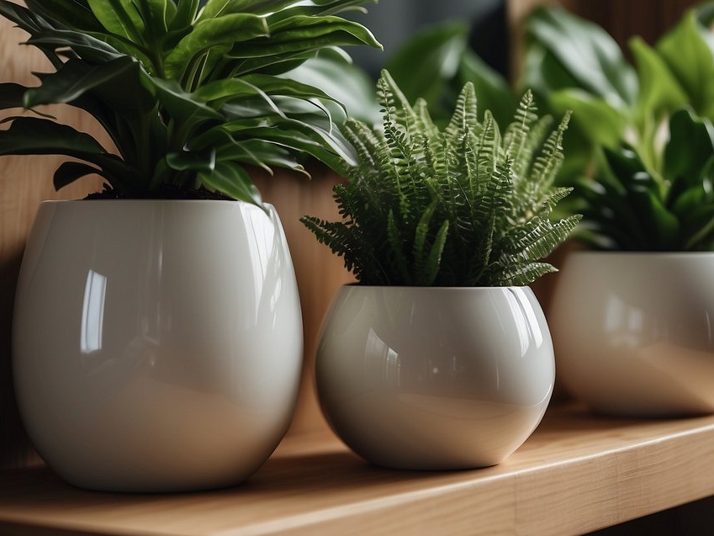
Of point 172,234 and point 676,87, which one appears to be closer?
point 172,234

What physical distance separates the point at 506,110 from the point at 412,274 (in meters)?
0.41

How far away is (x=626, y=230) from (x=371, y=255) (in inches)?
14.7

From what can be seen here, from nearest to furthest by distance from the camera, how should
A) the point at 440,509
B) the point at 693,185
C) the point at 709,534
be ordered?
the point at 440,509 → the point at 693,185 → the point at 709,534

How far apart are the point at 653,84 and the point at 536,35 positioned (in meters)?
0.14

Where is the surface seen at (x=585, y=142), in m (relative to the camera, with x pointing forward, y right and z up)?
(1.14, 0.25, 0.14)

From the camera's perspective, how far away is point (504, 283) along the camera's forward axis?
0.73m

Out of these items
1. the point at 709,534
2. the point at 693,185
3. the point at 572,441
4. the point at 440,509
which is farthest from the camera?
the point at 709,534

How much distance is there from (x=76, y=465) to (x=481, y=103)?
0.60m

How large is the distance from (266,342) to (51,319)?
122 mm

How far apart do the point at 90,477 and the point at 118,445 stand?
0.03 m

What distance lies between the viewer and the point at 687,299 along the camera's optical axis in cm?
92

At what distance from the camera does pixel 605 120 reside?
110 centimetres

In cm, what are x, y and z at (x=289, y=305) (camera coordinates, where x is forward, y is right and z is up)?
(66, -4, -2)

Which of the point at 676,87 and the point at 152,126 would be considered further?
the point at 676,87

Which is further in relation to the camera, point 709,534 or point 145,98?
point 709,534

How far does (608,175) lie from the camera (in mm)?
1009

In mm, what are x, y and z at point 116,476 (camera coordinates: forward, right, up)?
(621, -137, -119)

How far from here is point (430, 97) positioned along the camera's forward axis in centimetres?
101

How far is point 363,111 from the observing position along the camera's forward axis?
945 mm

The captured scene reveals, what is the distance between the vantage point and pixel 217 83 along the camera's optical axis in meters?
0.65

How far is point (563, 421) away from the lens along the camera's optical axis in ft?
3.11

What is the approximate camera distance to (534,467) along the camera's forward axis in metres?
0.69
